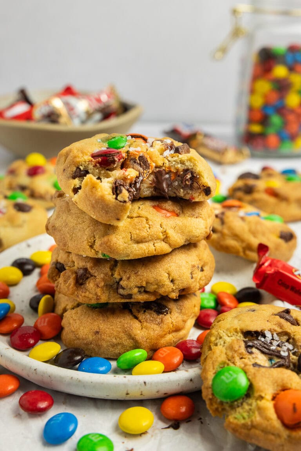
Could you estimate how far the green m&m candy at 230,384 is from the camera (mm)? approx. 264 mm
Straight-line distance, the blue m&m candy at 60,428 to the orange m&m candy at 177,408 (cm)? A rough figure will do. approx. 5 cm
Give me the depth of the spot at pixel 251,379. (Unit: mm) approx. 268 mm
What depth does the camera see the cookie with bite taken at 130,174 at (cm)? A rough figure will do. approx. 28 cm
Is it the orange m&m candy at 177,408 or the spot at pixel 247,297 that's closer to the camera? the orange m&m candy at 177,408
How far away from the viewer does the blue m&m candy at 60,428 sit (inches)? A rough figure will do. approx. 11 in
